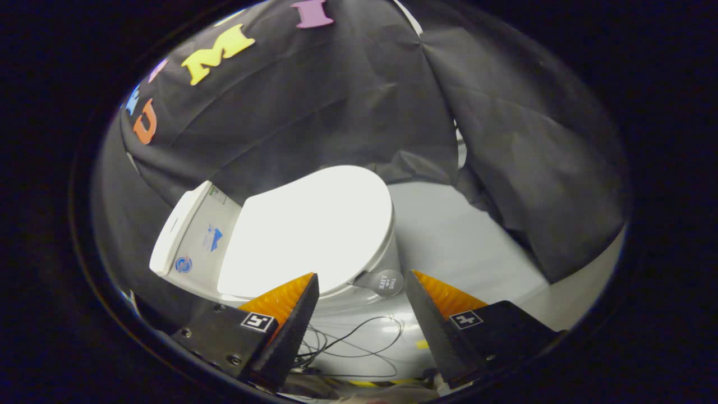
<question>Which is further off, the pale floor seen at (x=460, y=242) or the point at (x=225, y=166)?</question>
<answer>the point at (x=225, y=166)</answer>
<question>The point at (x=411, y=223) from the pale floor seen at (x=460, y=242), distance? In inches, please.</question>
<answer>8.9 in</answer>
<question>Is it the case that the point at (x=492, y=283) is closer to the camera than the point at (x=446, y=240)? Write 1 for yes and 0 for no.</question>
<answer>1</answer>
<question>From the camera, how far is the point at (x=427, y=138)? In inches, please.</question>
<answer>34.5 in</answer>
